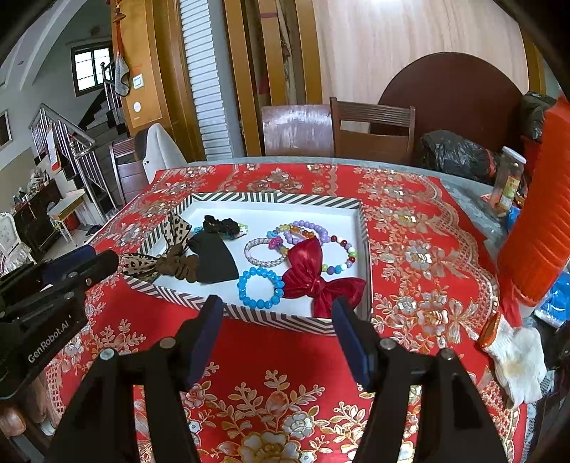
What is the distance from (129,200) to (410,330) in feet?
4.52

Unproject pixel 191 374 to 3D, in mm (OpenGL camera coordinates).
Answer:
(-31, -48, -65)

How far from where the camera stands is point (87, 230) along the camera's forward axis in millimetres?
2013

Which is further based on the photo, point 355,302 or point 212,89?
point 212,89

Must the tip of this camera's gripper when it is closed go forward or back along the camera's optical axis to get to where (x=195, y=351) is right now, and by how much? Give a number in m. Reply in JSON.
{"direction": "back", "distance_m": 0.055}

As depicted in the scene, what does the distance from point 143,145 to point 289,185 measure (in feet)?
2.92

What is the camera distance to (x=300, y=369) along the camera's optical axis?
0.19m

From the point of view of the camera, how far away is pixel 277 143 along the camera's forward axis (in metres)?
1.01

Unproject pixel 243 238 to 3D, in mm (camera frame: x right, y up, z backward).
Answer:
(-51, 9, -346)

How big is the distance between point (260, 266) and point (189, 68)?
1218 millimetres

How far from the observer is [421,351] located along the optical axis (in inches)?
6.89

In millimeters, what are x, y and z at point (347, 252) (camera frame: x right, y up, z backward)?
(102, -12, -297)

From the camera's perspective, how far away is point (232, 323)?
0.769 feet

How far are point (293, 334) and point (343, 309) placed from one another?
135 millimetres

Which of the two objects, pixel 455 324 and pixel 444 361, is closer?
pixel 444 361

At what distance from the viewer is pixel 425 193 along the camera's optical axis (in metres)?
0.41

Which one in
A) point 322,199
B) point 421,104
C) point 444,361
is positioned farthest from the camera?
point 421,104

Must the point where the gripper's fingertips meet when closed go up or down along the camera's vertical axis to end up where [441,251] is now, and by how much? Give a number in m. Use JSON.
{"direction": "up", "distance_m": 0.024}

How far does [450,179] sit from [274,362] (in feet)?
2.21

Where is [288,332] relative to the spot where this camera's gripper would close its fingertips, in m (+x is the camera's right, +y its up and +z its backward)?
(0.013, -0.058, -0.092)

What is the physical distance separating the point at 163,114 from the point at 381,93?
118.1cm

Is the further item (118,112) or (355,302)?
(118,112)

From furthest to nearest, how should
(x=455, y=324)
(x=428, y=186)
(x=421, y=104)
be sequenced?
(x=421, y=104)
(x=428, y=186)
(x=455, y=324)

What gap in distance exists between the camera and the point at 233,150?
1.18 meters

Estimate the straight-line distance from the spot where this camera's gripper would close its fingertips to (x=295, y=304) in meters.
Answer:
0.12

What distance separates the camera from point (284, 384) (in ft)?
0.58

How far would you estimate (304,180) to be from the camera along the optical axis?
0.49 meters
